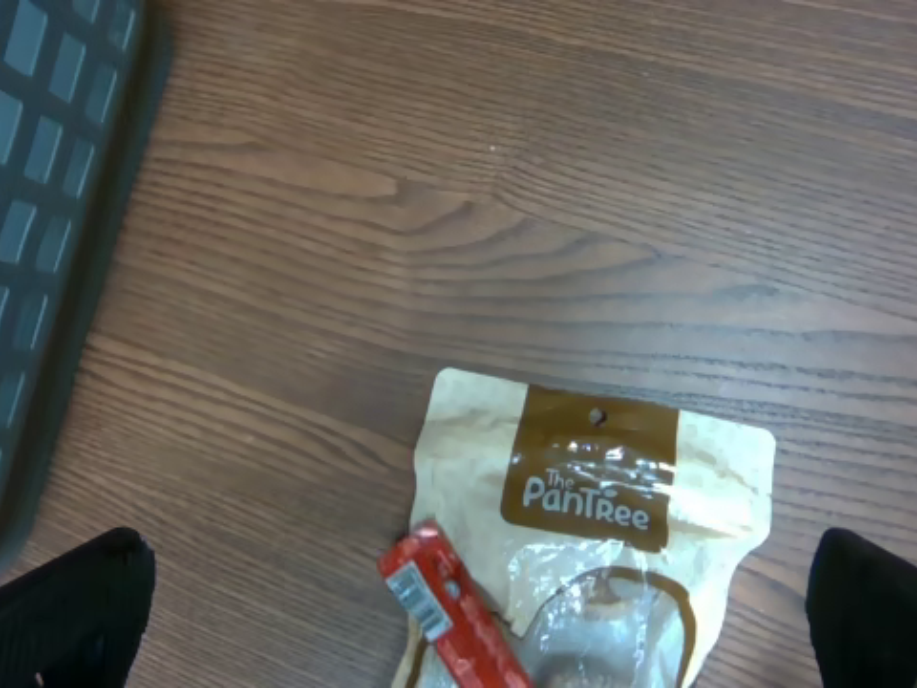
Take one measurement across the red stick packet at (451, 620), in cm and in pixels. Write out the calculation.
Actual size ≈ 3.0 cm
Endpoints: (424, 638), (482, 601)
Size in pixels = √((482 - 424)² + (638 - 601)²) = 69 px
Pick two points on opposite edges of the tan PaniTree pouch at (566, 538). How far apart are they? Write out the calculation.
Actual size ≈ 14.6 cm
Endpoints: (412, 513), (734, 567)
Size in pixels = √((734 - 412)² + (567 - 513)²) = 326 px
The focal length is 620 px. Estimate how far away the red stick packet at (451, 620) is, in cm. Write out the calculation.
Depth = focal length · actual size / size in pixels = 620 · 3.0 / 69 = 27.0 cm
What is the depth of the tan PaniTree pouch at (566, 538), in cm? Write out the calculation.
Depth = focal length · actual size / size in pixels = 620 · 14.6 / 326 = 27.8 cm
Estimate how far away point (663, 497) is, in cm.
27.2
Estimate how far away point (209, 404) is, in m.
0.32
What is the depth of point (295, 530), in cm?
30.5
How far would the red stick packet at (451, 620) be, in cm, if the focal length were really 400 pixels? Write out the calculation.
Depth = focal length · actual size / size in pixels = 400 · 3.0 / 69 = 17.4 cm
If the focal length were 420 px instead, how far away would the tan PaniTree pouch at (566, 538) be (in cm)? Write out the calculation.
Depth = focal length · actual size / size in pixels = 420 · 14.6 / 326 = 18.8 cm
